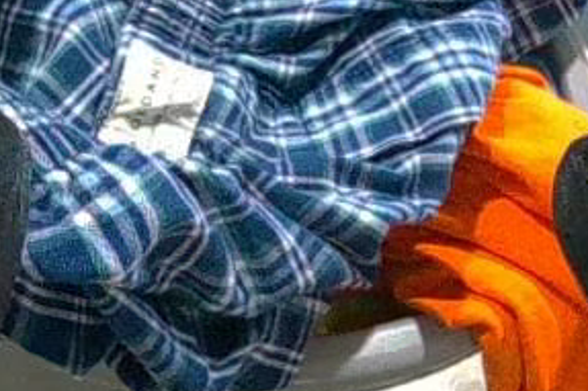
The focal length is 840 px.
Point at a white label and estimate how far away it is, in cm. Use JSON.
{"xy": [156, 109], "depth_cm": 23.0}
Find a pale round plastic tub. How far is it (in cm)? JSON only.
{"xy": [386, 340], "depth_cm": 24.6}
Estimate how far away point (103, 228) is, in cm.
14.6
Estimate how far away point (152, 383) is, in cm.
19.5
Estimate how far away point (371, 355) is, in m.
0.242
